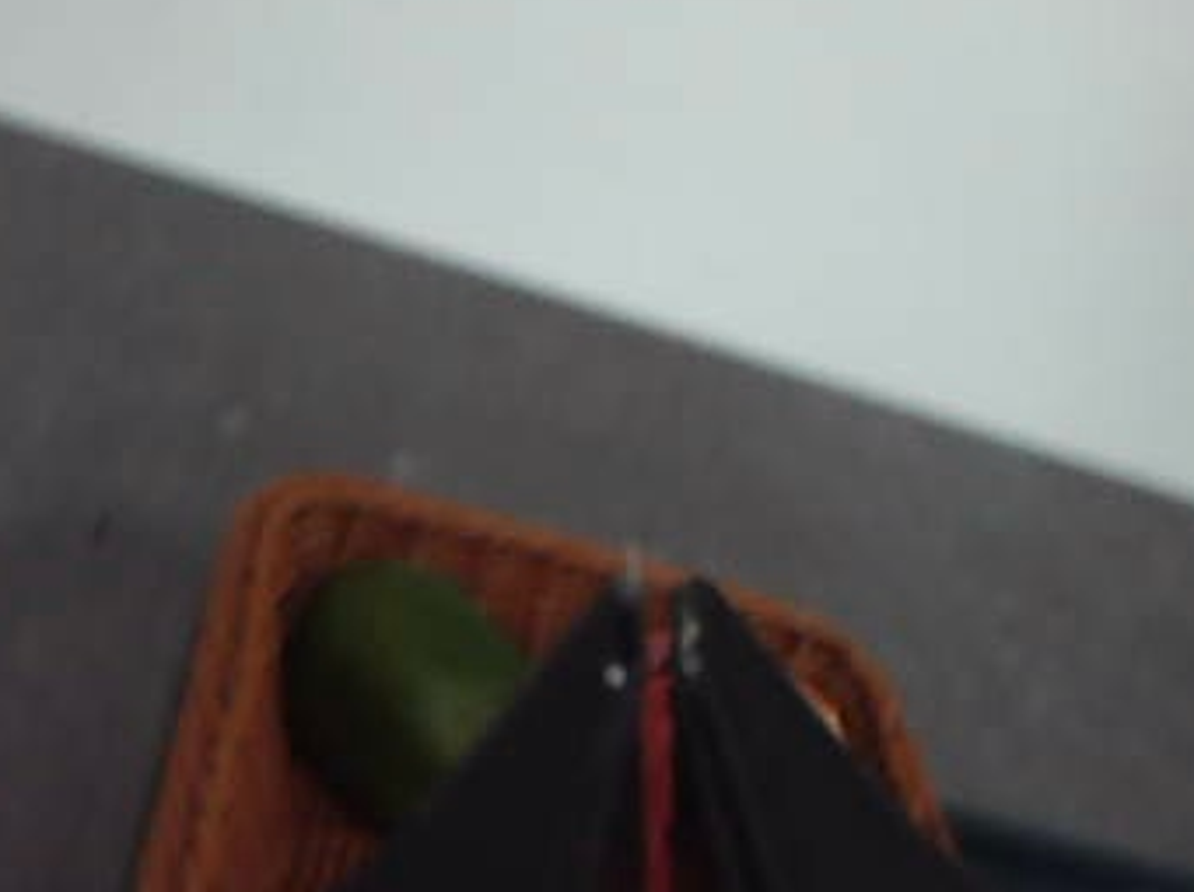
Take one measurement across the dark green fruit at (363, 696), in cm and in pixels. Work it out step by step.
Real span ≈ 5.8 cm
Edge pixels: (300, 760), (466, 595)
Apparent span = √((466 − 300)² + (760 − 595)²) = 234 px
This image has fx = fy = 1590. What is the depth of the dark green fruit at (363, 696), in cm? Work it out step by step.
Distance from the camera = focal length × real span ÷ apparent span = 1590 × 5.8 ÷ 234 = 39.4 cm
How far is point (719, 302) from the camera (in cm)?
81.1
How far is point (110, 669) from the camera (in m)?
0.441
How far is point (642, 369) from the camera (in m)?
0.757
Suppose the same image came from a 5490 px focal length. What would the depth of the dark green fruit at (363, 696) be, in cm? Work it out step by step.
Distance from the camera = focal length × real span ÷ apparent span = 5490 × 5.8 ÷ 234 = 136.1 cm
